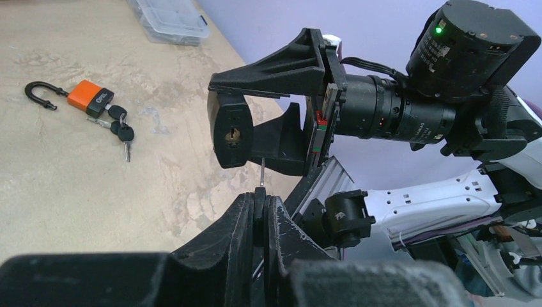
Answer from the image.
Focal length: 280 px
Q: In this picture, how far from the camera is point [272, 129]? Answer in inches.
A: 10.4 in.
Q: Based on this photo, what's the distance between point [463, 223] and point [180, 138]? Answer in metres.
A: 0.587 m.
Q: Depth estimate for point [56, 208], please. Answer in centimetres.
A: 30.9 cm.
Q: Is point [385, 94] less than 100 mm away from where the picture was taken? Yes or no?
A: No.
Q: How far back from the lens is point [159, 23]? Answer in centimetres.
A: 52.2 cm.
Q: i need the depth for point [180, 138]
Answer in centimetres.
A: 47.2 cm.
